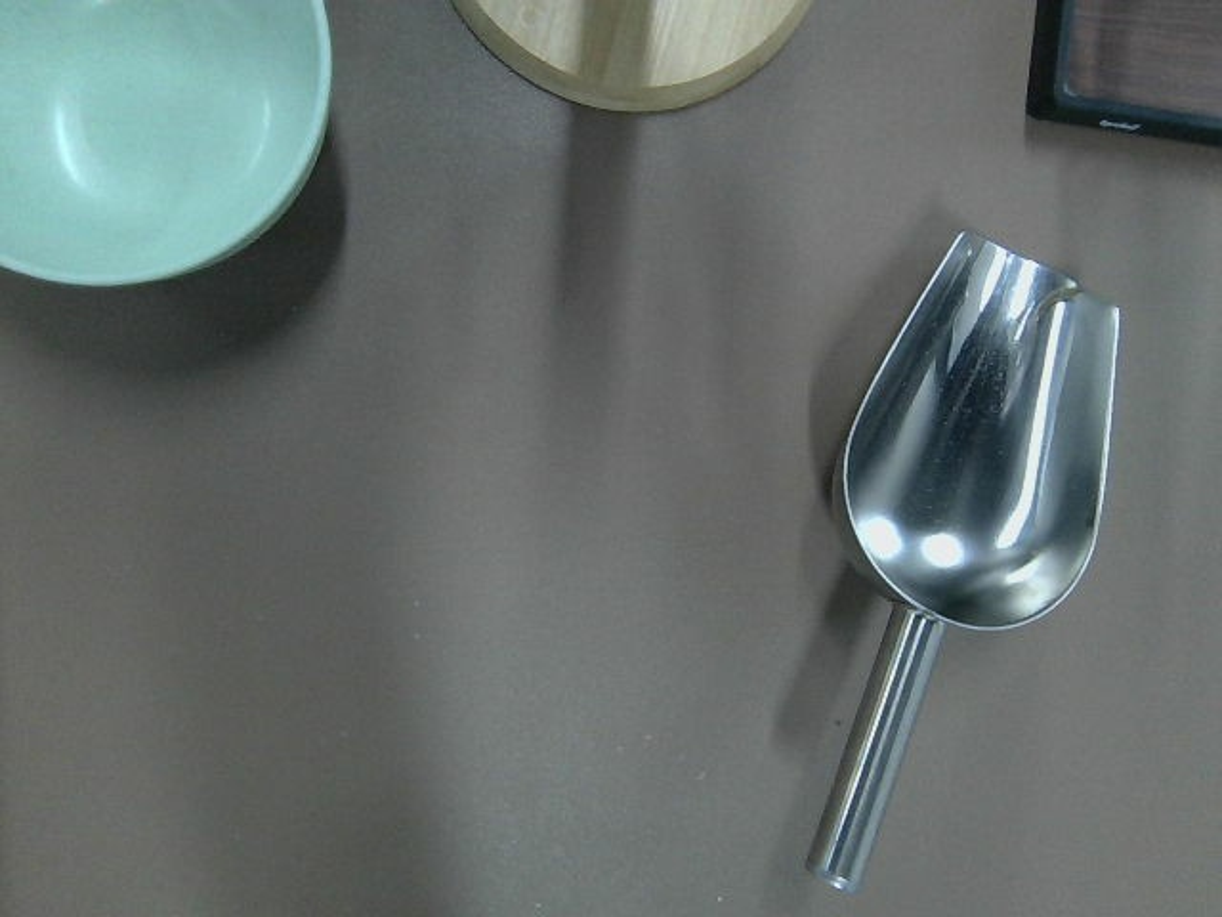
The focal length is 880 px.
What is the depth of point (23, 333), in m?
0.308
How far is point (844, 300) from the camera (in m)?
0.340
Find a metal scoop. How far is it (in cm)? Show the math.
Location: (969, 476)
Endpoints: (819, 829), (1066, 278)
Size in the image = sqrt((1066 - 819)^2 + (829 - 278)^2) = 604 px
Physical size: about 22.2 cm
Depth = focal length * physical size / size in the image = 880 * 22.2 / 604 = 32.3 cm
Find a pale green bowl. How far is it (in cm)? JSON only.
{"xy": [163, 123], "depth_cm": 30.6}
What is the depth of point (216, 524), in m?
0.318
